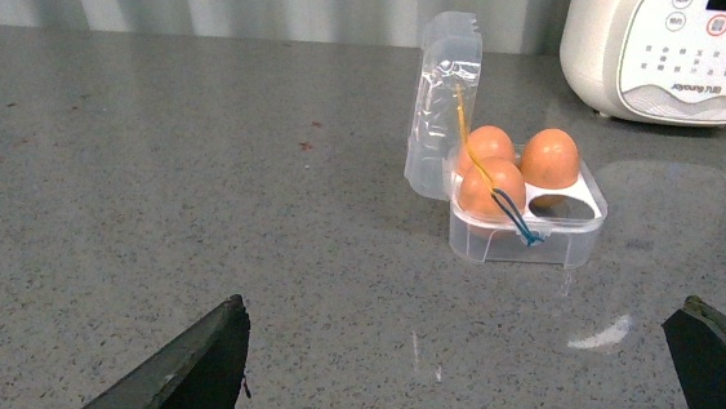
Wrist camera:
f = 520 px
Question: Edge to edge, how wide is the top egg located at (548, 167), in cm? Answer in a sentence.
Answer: The real-world width of the top egg located at (548, 167) is close to 3.9 cm.

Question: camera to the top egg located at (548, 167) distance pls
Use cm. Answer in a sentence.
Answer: The z-distance from the camera to the top egg located at (548, 167) is 34.9 cm.

